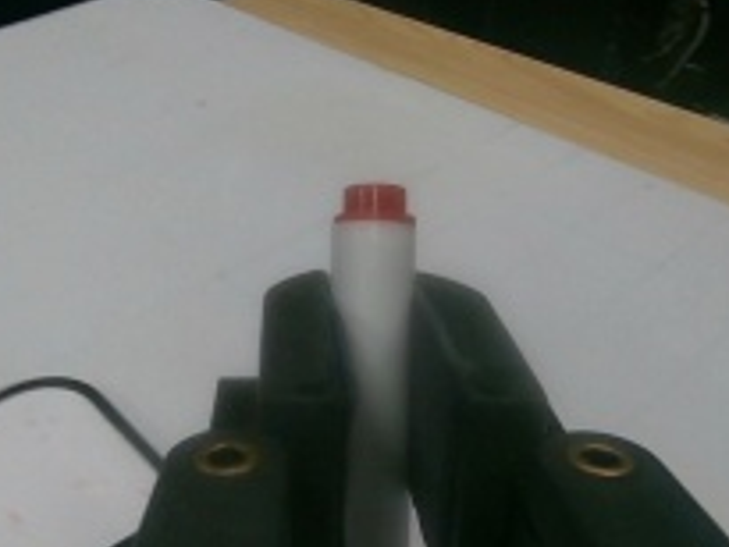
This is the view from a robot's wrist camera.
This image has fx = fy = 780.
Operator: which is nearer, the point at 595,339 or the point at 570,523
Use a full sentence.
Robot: When the point at 595,339 and the point at 570,523 are compared by distance to the camera, the closer is the point at 570,523.
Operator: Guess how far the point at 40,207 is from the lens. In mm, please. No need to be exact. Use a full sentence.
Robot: The distance from the camera to the point at 40,207 comes out to 277 millimetres.
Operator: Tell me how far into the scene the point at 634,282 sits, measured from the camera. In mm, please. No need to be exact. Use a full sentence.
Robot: The picture puts the point at 634,282 at a depth of 244 millimetres.
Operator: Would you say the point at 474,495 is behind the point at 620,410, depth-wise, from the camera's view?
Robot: No.
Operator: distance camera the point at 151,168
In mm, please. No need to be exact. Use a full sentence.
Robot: The point at 151,168 has a depth from the camera of 299 millimetres.
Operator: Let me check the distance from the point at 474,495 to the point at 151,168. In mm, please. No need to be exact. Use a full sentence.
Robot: Taking depth into account, the point at 474,495 and the point at 151,168 are 250 millimetres apart.
